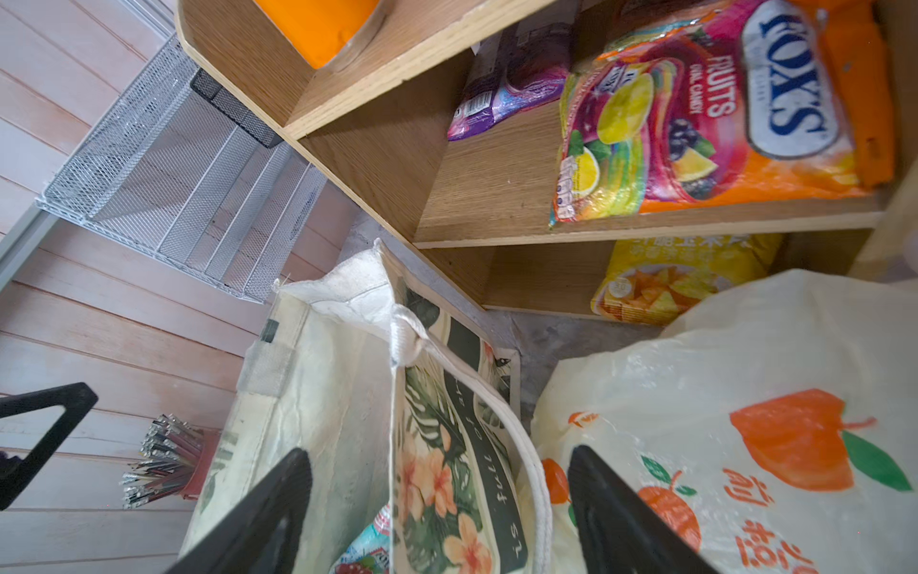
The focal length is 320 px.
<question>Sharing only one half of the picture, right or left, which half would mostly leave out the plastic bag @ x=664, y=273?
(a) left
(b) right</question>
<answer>(a) left</answer>
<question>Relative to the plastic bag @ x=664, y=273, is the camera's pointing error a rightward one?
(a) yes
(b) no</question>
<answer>(b) no</answer>
